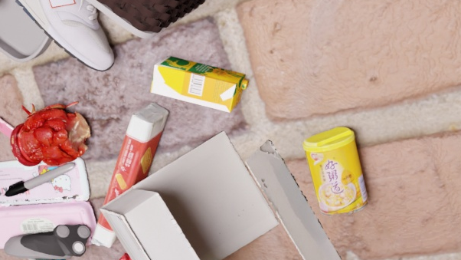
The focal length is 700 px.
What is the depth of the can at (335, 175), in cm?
94.1
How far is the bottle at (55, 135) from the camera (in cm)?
107.7
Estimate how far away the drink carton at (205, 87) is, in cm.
97.1
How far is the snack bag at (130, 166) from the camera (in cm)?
105.5
